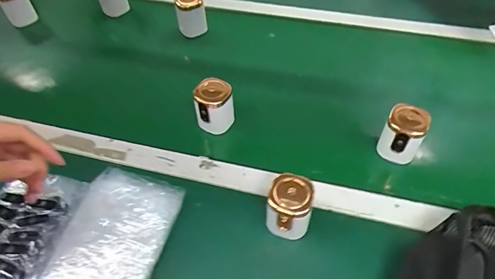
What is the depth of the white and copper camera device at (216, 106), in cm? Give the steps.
Opposite edges: (213, 77), (213, 134)
Physical size ≈ 9.3 cm
Size in the image = 134 - 77 = 57 px
Focal length ≈ 360 px
Depth = focal length * physical size / size in the image = 360 * 9.3 / 57 = 58.7 cm
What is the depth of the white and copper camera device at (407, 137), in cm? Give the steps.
Opposite edges: (415, 106), (392, 162)
Physical size ≈ 8.9 cm
Size in the image = sqrt((415 - 392)^2 + (162 - 106)^2) = 61 px
Depth = focal length * physical size / size in the image = 360 * 8.9 / 61 = 52.5 cm
